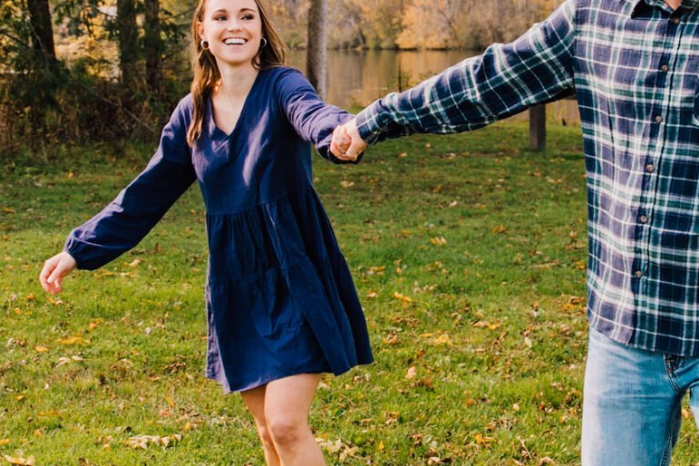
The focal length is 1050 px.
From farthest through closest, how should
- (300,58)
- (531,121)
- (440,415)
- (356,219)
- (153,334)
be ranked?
1. (300,58)
2. (531,121)
3. (356,219)
4. (153,334)
5. (440,415)

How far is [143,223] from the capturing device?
12.8 feet

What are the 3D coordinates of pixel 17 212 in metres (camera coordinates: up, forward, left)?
(0.25, 11.83, 3.54)

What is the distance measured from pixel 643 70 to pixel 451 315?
4.88 metres

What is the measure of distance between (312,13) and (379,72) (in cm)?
1848

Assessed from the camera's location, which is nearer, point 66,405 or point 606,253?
point 606,253

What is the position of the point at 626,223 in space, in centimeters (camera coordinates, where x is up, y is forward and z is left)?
(2, 256, -68)

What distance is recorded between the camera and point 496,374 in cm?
601

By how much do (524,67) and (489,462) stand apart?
99.8 inches

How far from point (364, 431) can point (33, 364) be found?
226 centimetres

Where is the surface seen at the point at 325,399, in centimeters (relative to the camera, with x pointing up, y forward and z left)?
(-87, 574, 12)

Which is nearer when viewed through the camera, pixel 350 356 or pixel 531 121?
pixel 350 356

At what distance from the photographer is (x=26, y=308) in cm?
762

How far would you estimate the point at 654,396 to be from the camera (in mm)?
2547

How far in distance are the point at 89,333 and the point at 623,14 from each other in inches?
203

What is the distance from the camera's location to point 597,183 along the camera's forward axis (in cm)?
274

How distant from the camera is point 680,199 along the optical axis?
245 centimetres

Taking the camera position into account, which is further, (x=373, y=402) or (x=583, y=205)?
(x=583, y=205)

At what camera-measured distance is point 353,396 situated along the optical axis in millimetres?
5776

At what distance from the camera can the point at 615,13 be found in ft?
8.67

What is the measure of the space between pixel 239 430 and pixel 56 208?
23.8 ft

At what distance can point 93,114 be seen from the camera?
1703 cm

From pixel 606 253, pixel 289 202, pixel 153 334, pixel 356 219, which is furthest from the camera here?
pixel 356 219
